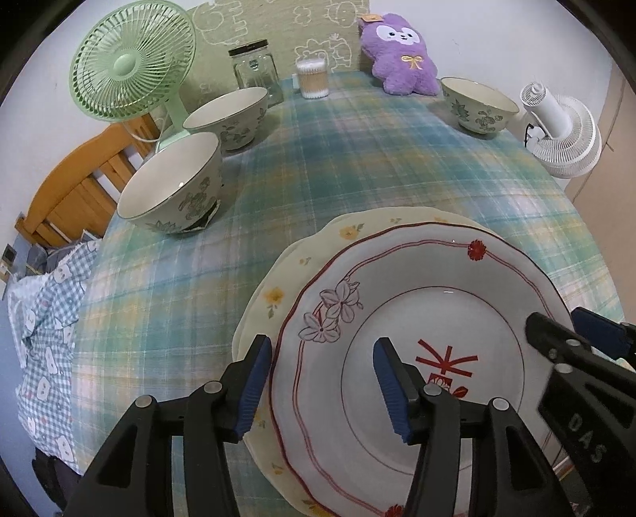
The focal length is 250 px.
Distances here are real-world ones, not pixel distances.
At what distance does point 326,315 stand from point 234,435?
7.5 centimetres

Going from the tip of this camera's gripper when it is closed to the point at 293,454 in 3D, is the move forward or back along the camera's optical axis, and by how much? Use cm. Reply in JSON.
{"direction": "back", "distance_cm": 4.1}

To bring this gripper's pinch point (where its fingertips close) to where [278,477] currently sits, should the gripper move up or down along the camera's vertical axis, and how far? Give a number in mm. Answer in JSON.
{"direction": "down", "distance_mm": 64}

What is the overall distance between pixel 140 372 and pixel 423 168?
353mm

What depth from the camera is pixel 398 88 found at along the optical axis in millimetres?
329

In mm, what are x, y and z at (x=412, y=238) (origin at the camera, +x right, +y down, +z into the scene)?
(53, -23, 133)

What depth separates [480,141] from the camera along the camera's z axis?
0.256m

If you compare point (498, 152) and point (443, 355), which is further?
point (498, 152)

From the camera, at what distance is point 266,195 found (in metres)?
0.239

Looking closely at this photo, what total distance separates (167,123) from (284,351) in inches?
25.61

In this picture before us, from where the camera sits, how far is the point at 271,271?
0.148 meters

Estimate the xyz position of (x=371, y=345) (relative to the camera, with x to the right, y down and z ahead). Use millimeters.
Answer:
(28, 37, 128)

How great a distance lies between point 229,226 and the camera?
227mm

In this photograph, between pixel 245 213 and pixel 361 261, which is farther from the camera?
pixel 245 213

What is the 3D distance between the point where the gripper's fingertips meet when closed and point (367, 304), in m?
0.033

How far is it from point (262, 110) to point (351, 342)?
28.9cm

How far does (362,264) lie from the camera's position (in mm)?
131

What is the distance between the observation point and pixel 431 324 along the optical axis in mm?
130

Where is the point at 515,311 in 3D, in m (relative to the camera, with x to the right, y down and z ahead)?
(0.121, 0.021, 0.115)

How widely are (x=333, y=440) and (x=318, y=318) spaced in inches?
2.38

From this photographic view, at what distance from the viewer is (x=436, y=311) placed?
0.133 meters

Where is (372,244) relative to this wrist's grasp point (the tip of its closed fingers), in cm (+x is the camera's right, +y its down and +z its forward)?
(2.9, -5.3, 0.2)

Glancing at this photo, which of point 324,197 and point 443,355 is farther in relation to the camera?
point 324,197

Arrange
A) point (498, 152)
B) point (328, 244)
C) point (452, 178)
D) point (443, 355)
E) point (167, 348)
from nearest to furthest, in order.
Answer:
point (443, 355) < point (328, 244) < point (167, 348) < point (452, 178) < point (498, 152)

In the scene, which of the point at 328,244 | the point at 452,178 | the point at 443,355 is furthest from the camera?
the point at 452,178

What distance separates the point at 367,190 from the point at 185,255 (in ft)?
0.632

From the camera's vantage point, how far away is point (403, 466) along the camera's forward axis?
3.44 inches
